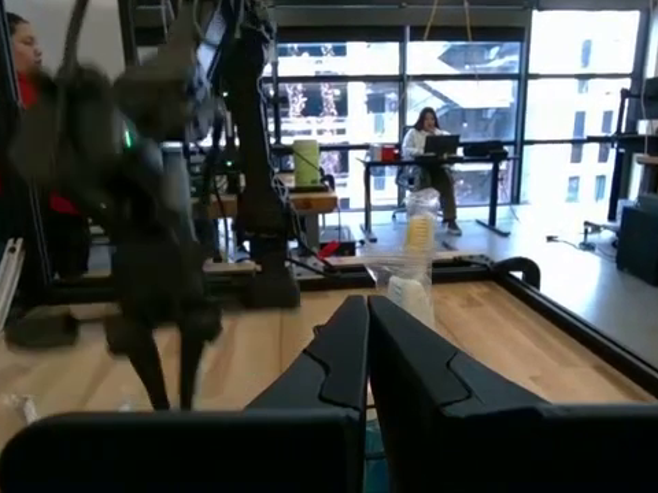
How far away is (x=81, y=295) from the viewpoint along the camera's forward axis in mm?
686

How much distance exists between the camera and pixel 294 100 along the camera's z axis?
4457 mm

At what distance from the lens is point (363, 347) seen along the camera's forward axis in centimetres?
7.9

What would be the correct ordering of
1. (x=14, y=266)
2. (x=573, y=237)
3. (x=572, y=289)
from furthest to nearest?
(x=573, y=237)
(x=572, y=289)
(x=14, y=266)

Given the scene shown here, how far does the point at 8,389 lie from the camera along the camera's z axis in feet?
1.493

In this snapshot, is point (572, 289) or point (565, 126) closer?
point (572, 289)

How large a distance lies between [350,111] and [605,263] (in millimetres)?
2665

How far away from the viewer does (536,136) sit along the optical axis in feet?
15.053

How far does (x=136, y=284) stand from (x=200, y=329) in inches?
2.07

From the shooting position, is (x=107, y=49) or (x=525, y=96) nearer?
(x=107, y=49)

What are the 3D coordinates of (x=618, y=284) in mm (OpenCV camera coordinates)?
(1904, 247, 2904)

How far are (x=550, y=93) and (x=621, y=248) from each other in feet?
6.811

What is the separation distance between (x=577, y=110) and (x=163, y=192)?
16.957 ft

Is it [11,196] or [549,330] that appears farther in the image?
[11,196]

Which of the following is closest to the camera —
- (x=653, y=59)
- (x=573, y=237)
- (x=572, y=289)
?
(x=572, y=289)

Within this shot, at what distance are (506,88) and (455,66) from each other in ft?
1.885

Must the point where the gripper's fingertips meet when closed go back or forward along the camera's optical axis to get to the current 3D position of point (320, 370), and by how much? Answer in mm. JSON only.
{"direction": "back", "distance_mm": 41}

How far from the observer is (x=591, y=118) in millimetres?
4538

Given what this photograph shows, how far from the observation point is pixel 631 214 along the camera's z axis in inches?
121.13

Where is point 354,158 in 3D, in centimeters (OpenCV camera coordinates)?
(26.0, -90.9, 459.0)

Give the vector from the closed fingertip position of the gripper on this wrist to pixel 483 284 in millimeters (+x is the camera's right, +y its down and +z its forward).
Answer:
(237, 43, 608)

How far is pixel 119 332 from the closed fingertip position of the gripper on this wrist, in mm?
234

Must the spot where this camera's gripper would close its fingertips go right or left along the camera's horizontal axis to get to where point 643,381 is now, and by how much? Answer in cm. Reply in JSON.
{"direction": "right", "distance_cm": 29.5}

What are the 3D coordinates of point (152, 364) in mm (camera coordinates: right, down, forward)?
(-116, 78, 294)

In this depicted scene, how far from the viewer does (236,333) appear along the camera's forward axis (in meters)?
0.572

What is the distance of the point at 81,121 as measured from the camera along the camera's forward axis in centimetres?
25.5

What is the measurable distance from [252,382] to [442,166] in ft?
12.558
